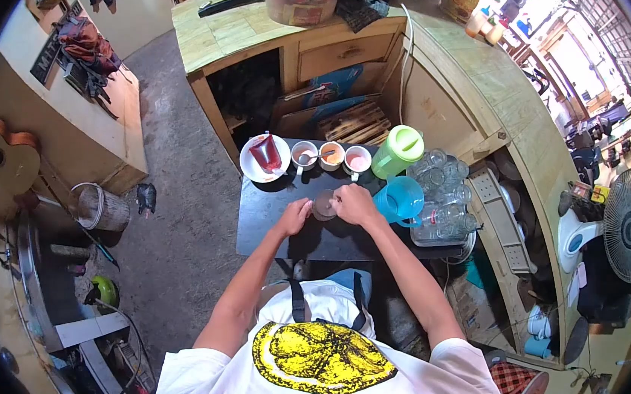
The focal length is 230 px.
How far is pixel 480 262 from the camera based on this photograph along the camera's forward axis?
3.986ft

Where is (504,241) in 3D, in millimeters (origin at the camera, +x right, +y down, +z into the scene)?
(824, 197, 752)

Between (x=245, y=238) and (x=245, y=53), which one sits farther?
(x=245, y=238)

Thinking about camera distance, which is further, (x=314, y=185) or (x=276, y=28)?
(x=314, y=185)

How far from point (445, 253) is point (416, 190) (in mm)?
338

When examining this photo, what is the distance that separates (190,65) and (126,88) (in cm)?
145.0

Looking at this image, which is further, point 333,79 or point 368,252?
point 333,79

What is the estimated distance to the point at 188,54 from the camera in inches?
19.47

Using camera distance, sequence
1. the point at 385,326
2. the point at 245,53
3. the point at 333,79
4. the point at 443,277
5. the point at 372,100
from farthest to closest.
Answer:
1. the point at 385,326
2. the point at 443,277
3. the point at 372,100
4. the point at 333,79
5. the point at 245,53

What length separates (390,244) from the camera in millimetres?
440

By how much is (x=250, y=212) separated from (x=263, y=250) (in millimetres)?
251

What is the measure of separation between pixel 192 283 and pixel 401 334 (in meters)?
1.40

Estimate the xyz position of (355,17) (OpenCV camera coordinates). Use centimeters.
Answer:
(12.5, -57.1, 56.7)

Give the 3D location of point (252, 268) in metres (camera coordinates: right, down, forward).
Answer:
(-0.125, 0.140, 0.429)

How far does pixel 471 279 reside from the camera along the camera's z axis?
1.23 meters

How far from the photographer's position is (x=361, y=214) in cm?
48.1

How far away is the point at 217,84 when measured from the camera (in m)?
0.63

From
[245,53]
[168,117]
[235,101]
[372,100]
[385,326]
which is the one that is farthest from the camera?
[168,117]

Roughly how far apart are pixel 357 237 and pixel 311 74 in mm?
576

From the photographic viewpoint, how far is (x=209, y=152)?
1.46 meters

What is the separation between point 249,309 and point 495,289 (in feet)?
5.47

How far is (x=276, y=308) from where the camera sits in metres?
0.42

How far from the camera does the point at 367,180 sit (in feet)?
2.54
